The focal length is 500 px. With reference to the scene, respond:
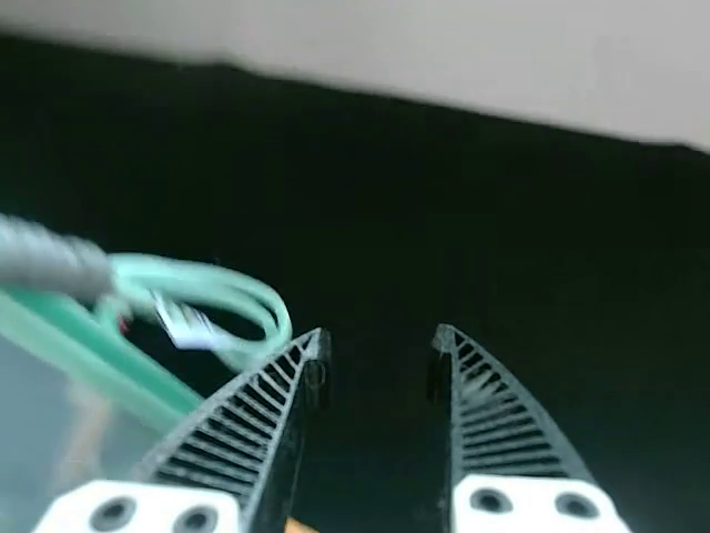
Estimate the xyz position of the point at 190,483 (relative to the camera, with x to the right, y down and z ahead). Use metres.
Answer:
(-0.027, 0.037, 0.084)

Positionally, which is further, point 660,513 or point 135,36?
point 135,36

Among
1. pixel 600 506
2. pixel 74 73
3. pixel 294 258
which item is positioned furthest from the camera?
pixel 74 73

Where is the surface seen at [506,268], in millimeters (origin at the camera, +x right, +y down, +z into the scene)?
(114, 7, 368)

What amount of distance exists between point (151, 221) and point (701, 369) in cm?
42.6

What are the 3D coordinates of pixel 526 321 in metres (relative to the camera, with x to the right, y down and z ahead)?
(0.119, 0.042, 0.341)

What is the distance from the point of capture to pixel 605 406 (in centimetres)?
30.2

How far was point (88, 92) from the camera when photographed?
0.572 m

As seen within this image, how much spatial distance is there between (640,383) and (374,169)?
259 mm

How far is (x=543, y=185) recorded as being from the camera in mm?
410

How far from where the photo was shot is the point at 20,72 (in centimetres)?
61.5

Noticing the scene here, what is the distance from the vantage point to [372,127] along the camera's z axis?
47.7 cm

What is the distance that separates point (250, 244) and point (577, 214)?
25.9 cm

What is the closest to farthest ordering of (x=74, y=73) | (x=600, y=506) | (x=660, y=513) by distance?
1. (x=600, y=506)
2. (x=660, y=513)
3. (x=74, y=73)

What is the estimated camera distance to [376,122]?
0.479 m

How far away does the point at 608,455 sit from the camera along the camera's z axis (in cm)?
28.6

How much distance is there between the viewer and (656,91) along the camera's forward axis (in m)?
0.360

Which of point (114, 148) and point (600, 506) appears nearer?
point (600, 506)

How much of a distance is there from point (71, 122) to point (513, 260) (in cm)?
47.8

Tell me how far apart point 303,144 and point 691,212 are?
324 mm

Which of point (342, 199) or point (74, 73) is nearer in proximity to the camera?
point (342, 199)

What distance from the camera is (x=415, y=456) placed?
29.8cm

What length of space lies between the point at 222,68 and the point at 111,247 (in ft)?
0.747
